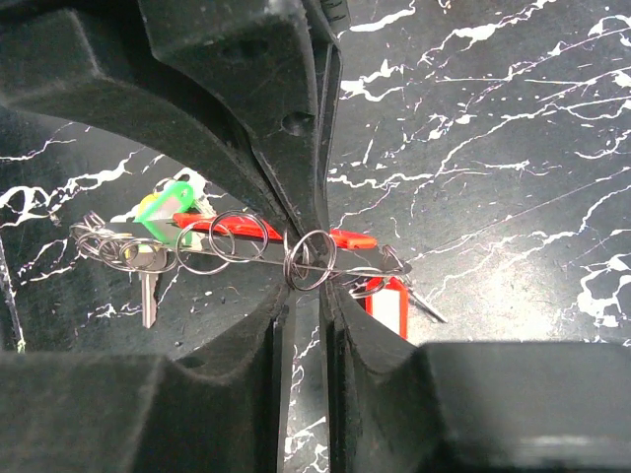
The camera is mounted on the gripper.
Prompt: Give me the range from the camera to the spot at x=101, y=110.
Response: 7.3 centimeters.

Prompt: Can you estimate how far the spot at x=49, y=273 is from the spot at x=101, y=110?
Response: 21.1 centimeters.

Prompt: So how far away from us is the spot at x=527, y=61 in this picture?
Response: 25.8 centimeters.

